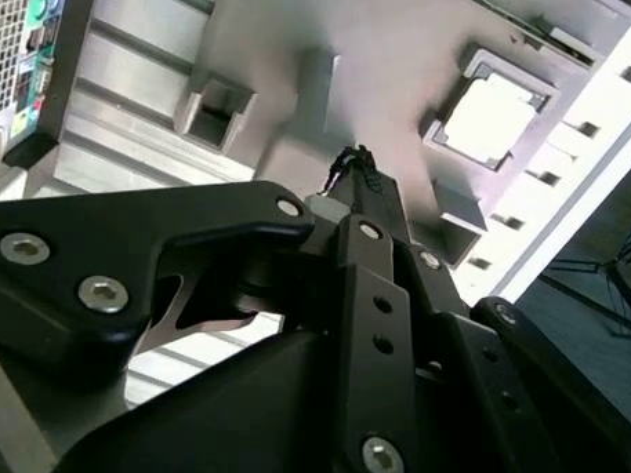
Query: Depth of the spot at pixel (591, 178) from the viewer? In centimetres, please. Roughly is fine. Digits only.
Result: 36
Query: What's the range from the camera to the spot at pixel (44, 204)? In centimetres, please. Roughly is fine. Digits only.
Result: 9
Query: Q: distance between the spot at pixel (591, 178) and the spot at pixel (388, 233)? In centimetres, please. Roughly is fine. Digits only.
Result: 29
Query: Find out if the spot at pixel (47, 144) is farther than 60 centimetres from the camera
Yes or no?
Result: no
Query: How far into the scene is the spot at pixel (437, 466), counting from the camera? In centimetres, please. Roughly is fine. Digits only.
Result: 8
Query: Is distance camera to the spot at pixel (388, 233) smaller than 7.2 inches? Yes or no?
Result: yes
